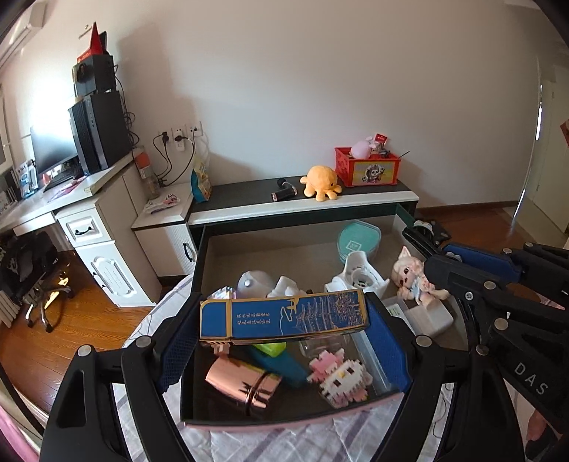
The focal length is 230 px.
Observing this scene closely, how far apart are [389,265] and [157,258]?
44.05 inches

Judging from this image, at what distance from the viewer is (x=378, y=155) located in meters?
1.141

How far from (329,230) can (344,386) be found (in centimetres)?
21.2

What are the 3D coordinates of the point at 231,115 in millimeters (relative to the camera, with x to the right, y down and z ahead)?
(-280, -609, 1072)

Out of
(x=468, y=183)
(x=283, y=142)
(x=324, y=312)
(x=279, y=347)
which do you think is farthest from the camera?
(x=468, y=183)

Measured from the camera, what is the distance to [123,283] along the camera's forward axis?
92.0cm

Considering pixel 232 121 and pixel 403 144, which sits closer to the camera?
pixel 232 121

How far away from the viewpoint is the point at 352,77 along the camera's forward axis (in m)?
1.022

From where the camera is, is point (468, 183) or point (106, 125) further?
point (468, 183)

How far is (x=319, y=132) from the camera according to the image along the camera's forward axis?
119.2 cm

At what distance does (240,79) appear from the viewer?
0.966m

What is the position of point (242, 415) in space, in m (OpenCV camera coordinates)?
(-0.029, 0.130, 0.120)

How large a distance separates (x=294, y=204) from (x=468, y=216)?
1797mm

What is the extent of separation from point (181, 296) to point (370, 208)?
285 mm

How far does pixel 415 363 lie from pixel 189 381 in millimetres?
158

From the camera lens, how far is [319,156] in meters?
1.273

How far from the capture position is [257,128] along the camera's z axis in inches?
44.68

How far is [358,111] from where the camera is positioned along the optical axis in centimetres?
114.5

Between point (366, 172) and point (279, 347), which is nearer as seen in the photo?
point (279, 347)

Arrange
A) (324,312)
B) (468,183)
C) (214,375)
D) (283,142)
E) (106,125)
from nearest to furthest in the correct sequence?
1. (324,312)
2. (214,375)
3. (106,125)
4. (283,142)
5. (468,183)

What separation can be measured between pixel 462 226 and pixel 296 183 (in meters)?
1.508

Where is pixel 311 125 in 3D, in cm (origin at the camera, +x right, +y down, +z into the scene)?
(15.2, -58.5, 116.6)

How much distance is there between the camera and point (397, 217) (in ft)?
1.024
